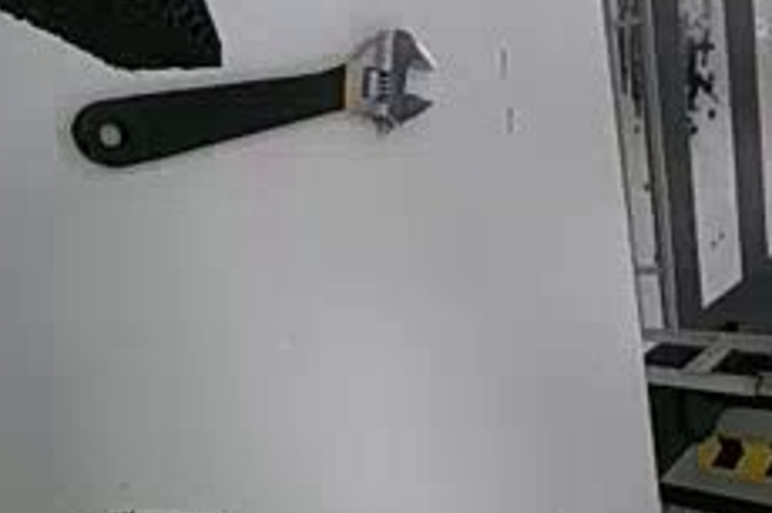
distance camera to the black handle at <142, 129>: 28.1 centimetres
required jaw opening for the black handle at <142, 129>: 2.2 centimetres
